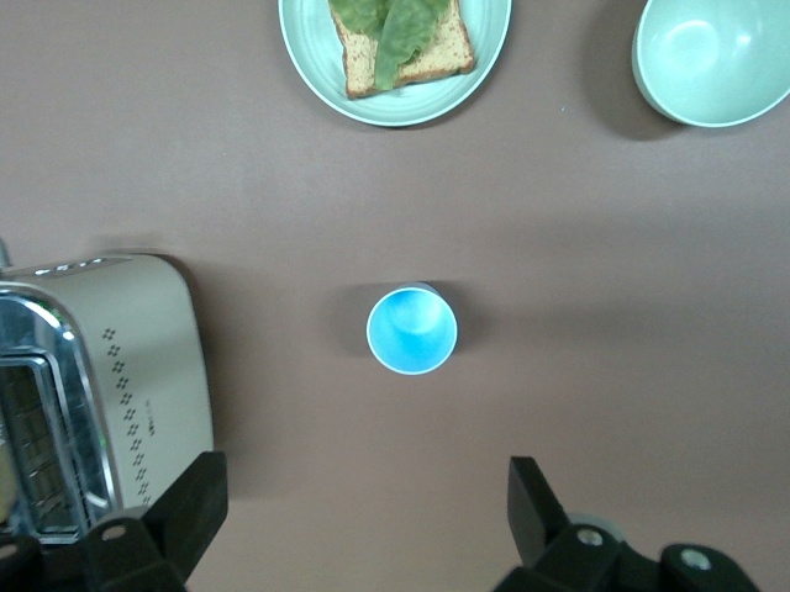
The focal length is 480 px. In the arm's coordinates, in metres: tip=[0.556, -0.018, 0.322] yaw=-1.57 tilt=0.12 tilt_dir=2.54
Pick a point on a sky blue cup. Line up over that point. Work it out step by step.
Sky blue cup: pixel (412, 327)
Where the gripper would land: (410, 303)
Offset right in the image ~ 0.002 m
Offset up in the image ~ -0.025 m
Image right, in the arm's axes = (cos(yaw), sin(yaw)) = (cos(-1.57), sin(-1.57)) = (0.001, -1.000)
Image up, in the arm's axes = (-sin(yaw), cos(yaw)) = (1.000, 0.001)
Move = offset right * image right + offset up * image up = 0.002 * (0.001, -1.000) + (-0.025) * (1.000, 0.001) = (-0.025, -0.002) m
New position = tip + move = (0.556, -0.018) + (-0.025, -0.002) = (0.531, -0.020) m
Length of the move = sqrt((-0.025)**2 + (-0.002)**2) = 0.025 m
Lined up to begin with (within 0.02 m)? 0.025 >= 0.02, so no
